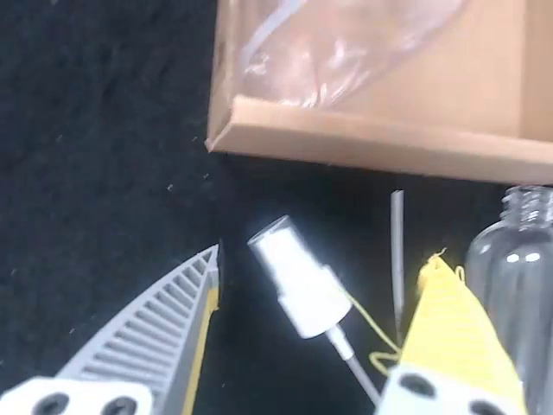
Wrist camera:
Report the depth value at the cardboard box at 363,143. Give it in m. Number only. 0.124
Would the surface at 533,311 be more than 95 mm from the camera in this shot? Yes
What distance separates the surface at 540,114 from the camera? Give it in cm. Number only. 18.7
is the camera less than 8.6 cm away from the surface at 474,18 No
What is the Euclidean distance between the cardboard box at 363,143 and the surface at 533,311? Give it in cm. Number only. 9.9
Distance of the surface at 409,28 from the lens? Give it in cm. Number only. 18.9
